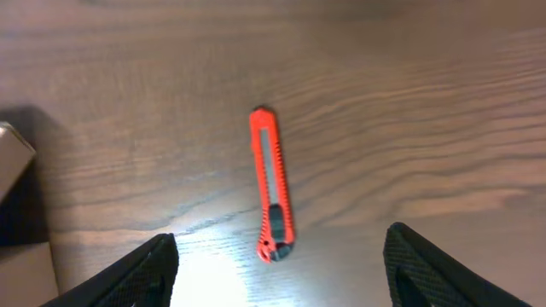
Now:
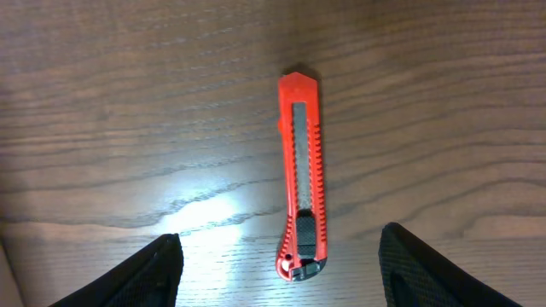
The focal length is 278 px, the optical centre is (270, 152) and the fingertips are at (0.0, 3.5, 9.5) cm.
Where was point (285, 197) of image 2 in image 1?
[259, 195]
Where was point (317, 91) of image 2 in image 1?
[275, 120]
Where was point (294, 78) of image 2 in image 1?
[259, 112]
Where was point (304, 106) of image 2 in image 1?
[267, 130]
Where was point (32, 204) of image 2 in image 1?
[77, 216]
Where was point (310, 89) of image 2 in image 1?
[270, 119]
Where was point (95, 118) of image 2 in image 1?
[127, 149]
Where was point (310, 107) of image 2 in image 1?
[271, 131]
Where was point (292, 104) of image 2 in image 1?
[259, 130]
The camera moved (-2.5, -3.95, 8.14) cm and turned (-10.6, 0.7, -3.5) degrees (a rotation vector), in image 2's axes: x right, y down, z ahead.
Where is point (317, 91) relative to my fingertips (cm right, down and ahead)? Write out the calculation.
In image 1: (275, 120)
Lens distortion: small
Without the rotation = (275, 120) rotated by (10.6, -0.7, 3.5) degrees = (275, 66)
Parallax in x = 275 - 317 = -42 px
Pixels from centre = 275 - 270 = 5 px
Depth = (focal length × move right - pixels from centre × move ahead) / parallax = (278 × (-2.5) - 5 × 8.14) / (-42) = (-695 - 40.7) / (-42) = -735.7 / (-42) = 17.5 cm
Right of the camera = (x - centre x) × depth / focal length = (317 - 270) × 17.5 / 278 = 3.0 cm
Down from the camera = (y - centre y) × depth / focal length = (91 - 152) × 17.5 / 278 = -3.8 cm
Offset = (right, down, depth) - fingertips = (3.0, -3.8, 17.5) - (0.0, 3.5, 9.5) = (3.0, -7.3, 8.0) cm
If I closed now, would that point be between the fingertips? no
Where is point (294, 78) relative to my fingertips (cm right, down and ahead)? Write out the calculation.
In image 1: (259, 112)
Lens distortion: small
Without the rotation = (259, 112) rotated by (10.6, -0.7, 3.5) degrees = (259, 57)
Parallax in x = 259 - 294 = -35 px
Pixels from centre = 259 - 270 = -11 px
Depth = (focal length × move right - pixels from centre × move ahead) / parallax = (278 × (-2.5) - (-11) × 8.14) / (-35) = (-695 - (-89.54)) / (-35) = -605.46 / (-35) = 17.3 cm
Right of the camera = (x - centre x) × depth / focal length = (294 - 270) × 17.3 / 278 = 1.5 cm
Down from the camera = (y - centre y) × depth / focal length = (78 - 152) × 17.3 / 278 = -4.6 cm
Offset = (right, down, depth) - fingertips = (1.5, -4.6, 17.3) - (0.0, 3.5, 9.5) = (1.5, -8.1, 7.8) cm
If I closed now, would that point be between the fingertips? no
